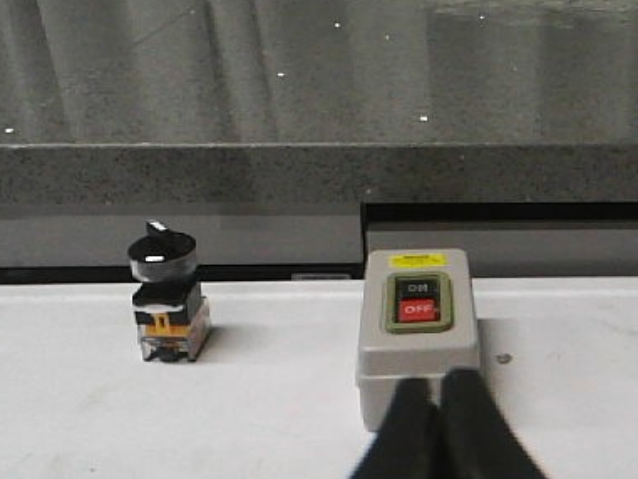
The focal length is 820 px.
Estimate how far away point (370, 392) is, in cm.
39.7
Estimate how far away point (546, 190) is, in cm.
52.6
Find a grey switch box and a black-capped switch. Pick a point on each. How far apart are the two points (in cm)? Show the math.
Grey switch box: at (417, 334), depth ≈ 40.0 cm
Black-capped switch: at (166, 293), depth ≈ 44.6 cm
Offset across the image ≈ 13.7 cm
Depth offset = 44.6 - 40.0 = 4.6 cm
Distance = √(offset across the image² + depth offset²) = √(13.7² + 4.6²) = 14.5 cm
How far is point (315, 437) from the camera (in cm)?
40.7
